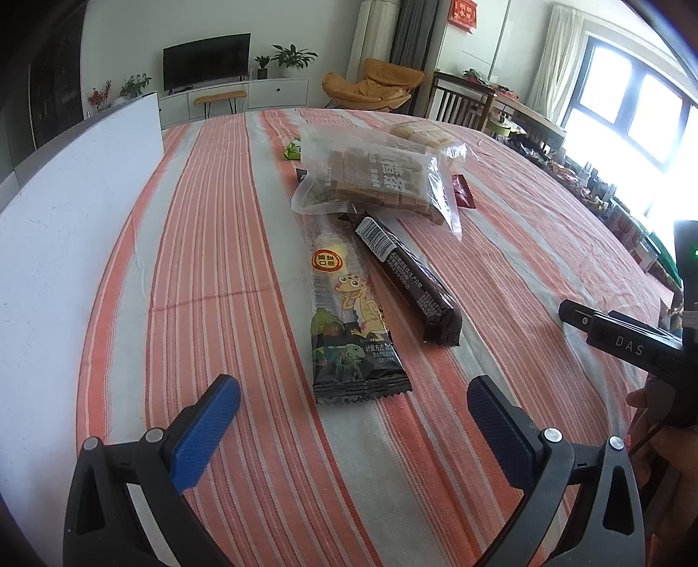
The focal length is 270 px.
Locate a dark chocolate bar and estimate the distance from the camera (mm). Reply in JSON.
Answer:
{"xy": [408, 279], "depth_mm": 147}

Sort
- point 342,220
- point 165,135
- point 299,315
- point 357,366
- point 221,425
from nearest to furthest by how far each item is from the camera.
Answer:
point 221,425
point 357,366
point 299,315
point 342,220
point 165,135

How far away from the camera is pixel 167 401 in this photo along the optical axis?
9.9 cm

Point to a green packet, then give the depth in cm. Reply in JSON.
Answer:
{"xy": [293, 149], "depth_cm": 26.3}

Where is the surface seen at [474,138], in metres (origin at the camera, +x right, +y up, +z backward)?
(0.312, 0.411, -0.541)

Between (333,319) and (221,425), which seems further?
(333,319)

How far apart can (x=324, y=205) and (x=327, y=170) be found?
31mm

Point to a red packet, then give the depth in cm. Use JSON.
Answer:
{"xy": [462, 196], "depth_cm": 23.4}

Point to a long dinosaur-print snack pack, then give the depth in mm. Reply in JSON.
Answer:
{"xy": [346, 314], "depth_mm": 129}

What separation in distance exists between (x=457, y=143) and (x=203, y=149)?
332 mm

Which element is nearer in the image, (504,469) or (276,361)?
(504,469)

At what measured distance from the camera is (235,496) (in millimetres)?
80

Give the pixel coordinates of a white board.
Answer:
(83, 227)

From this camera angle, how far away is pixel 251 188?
218 mm

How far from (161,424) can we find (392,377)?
112 mm

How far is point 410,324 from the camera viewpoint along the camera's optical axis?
0.149m

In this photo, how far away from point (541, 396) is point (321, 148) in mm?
246

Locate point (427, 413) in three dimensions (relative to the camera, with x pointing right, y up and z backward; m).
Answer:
(0.036, -0.054, -0.116)

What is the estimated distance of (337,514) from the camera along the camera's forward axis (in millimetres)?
82

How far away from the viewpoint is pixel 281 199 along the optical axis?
210 millimetres

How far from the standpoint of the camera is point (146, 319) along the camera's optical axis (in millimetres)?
122

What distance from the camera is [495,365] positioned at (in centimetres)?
13.7
